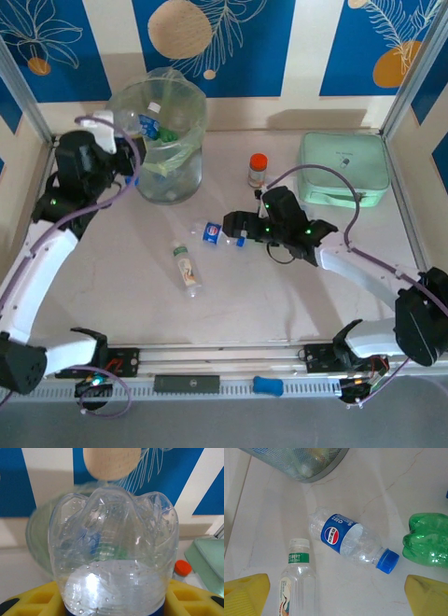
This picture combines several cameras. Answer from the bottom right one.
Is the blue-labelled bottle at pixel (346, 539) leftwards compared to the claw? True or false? false
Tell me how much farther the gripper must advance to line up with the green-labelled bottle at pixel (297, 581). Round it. 10 cm
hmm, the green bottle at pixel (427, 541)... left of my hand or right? right
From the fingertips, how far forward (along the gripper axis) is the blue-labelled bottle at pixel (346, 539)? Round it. 10 cm
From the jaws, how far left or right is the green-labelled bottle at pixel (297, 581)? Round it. left by 7 cm
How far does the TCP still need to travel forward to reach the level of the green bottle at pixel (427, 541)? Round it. 5 cm
